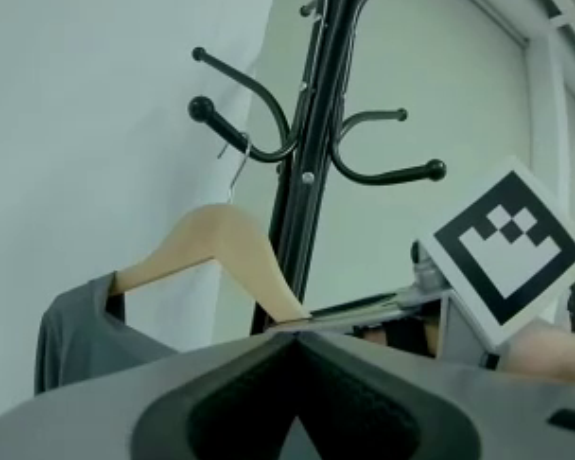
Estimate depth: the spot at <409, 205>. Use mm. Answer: I'd estimate 916 mm.
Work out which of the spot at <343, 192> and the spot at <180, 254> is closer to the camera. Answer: That's the spot at <180, 254>.
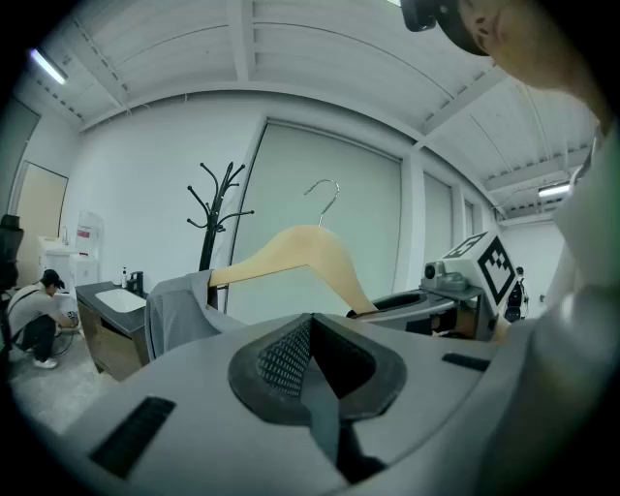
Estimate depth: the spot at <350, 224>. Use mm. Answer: I'd estimate 1316 mm.
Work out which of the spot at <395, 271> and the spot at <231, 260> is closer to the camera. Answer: That's the spot at <231, 260>.
